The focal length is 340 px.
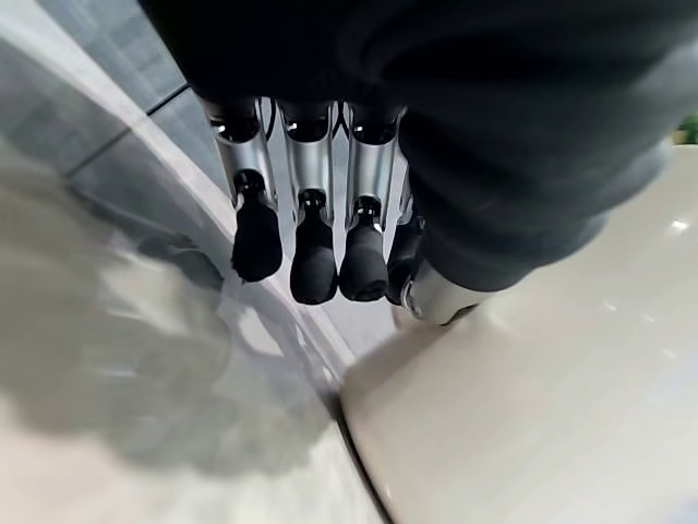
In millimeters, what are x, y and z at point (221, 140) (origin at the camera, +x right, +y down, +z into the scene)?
(-47, -50, 117)

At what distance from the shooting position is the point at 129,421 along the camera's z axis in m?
0.065

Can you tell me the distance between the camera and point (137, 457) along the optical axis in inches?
2.45

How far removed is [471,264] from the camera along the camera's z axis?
0.266ft

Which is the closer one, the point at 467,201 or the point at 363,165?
the point at 467,201

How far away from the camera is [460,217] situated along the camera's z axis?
0.230ft

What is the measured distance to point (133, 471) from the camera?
6.0cm

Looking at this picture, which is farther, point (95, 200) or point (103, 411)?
point (95, 200)

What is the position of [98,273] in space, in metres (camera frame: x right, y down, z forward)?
(-0.064, -0.002, 0.084)

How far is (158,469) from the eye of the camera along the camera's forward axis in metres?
0.065

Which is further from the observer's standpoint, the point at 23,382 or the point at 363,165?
the point at 363,165

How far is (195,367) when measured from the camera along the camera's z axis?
96mm

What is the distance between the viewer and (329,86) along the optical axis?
0.061 m

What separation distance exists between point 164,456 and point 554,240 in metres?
0.090

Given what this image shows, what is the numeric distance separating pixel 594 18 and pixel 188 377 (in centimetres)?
10.6

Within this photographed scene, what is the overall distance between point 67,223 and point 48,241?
0.038 ft

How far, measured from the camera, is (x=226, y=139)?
11.6 cm

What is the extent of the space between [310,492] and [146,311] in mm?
77

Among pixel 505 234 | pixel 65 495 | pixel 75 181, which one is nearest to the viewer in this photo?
pixel 65 495

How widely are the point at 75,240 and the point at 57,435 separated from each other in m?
0.052

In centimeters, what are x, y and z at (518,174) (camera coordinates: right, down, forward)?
(2.9, -2.0, 6.1)

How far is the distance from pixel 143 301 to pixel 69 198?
0.034 m

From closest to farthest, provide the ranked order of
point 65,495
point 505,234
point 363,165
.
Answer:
point 65,495 < point 505,234 < point 363,165
